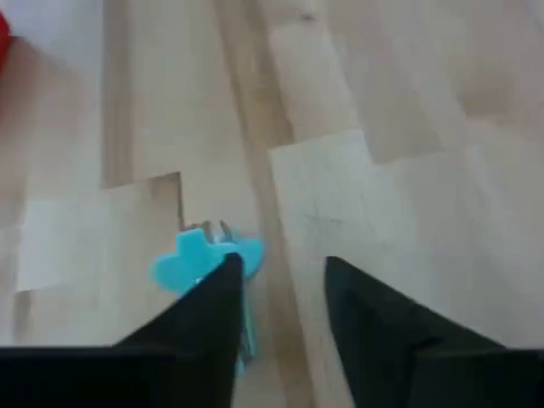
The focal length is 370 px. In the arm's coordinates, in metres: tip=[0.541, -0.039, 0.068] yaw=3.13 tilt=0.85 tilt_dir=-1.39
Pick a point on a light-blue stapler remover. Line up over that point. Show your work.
Light-blue stapler remover: at (197, 262)
Spot straight below the gripper: (299, 301)
Gap right in the image ~ -0.034 m
Gap up in the image ~ 0.012 m
Image right, in the arm's axes = (cos(yaw), sin(yaw)) = (cos(3.13), sin(3.13)) = (-1.000, 0.012)
Image up, in the arm's axes = (-sin(yaw), cos(yaw)) = (-0.012, -1.000)
Move = gap right * image right + gap up * image up = -0.034 * (-1.000, 0.012) + 0.012 * (-0.012, -1.000) = (0.034, -0.012) m
New position = tip + move = (0.541, -0.039) + (0.034, -0.012) = (0.575, -0.051) m
Distance to move = sqrt(0.034**2 + (-0.012)**2) = 0.036 m
Lined up before the move (within 0.02 m)? 0.036 >= 0.02, so no
